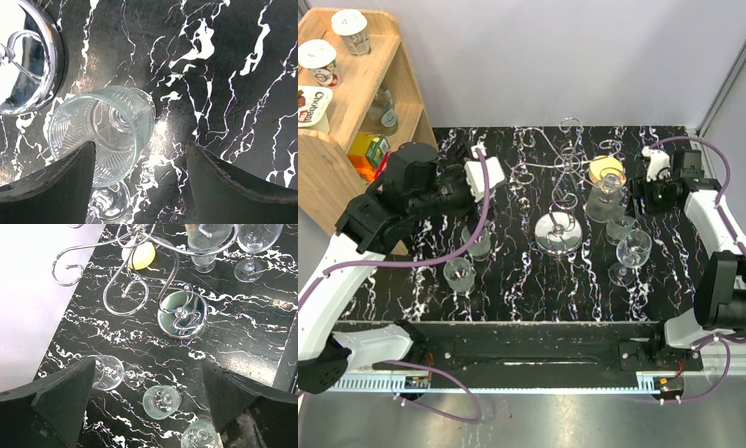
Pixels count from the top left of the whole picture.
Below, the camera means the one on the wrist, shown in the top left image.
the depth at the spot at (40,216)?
2.6 in

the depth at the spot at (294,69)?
9.0 in

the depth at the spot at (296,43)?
8.9 in

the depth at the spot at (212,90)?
9.7 in

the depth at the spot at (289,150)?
9.6 in

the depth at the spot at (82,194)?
4.5 in

